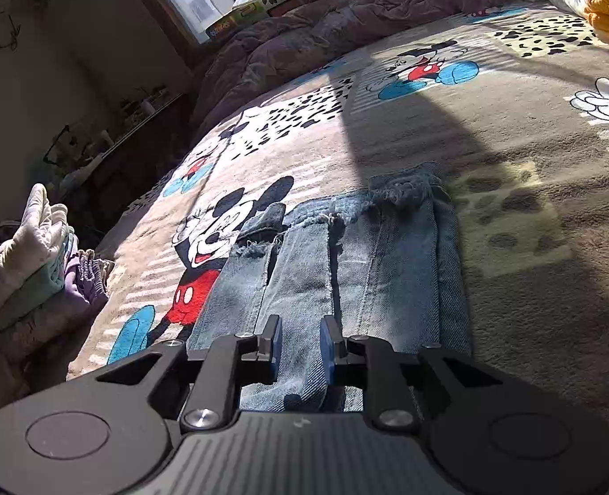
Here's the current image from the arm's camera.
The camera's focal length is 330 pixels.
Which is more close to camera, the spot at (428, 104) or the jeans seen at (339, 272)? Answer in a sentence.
Comparing how far the spot at (428, 104) and the jeans seen at (339, 272) are from the camera, the nearer is the jeans seen at (339, 272).
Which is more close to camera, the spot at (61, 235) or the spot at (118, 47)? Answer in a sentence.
Comparing how far the spot at (61, 235) and the spot at (118, 47) are from the camera, the nearer is the spot at (61, 235).
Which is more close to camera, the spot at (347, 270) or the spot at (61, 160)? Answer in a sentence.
Comparing how far the spot at (347, 270) and the spot at (61, 160) are from the camera, the nearer is the spot at (347, 270).
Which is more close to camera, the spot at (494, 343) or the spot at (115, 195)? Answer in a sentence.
Comparing how far the spot at (494, 343) and the spot at (115, 195) are from the camera, the nearer is the spot at (494, 343).
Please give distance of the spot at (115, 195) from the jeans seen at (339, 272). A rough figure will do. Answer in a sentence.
The distance of the spot at (115, 195) from the jeans seen at (339, 272) is about 1.80 metres.
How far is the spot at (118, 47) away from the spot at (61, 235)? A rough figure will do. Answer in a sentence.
The Euclidean distance from the spot at (118, 47) to the spot at (61, 235) measures 1.80 metres.
